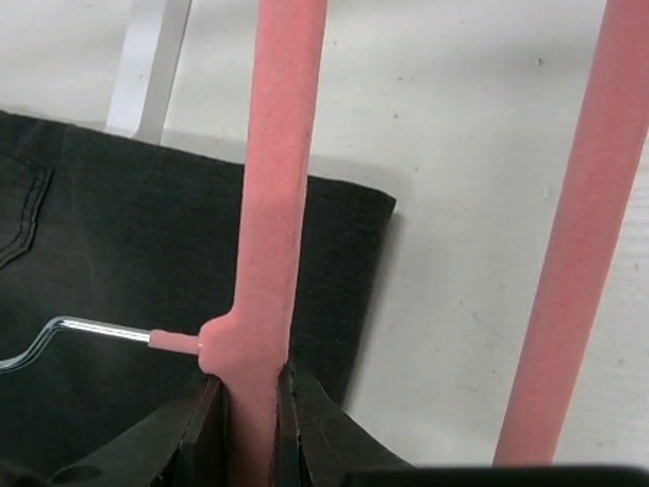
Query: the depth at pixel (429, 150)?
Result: Around 0.25 m.
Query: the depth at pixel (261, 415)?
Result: Around 0.13 m.
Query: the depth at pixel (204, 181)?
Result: Around 0.26 m.
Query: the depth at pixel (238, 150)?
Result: Around 0.31 m.
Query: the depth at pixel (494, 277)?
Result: Around 0.22 m.
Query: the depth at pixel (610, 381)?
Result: Around 0.19 m.
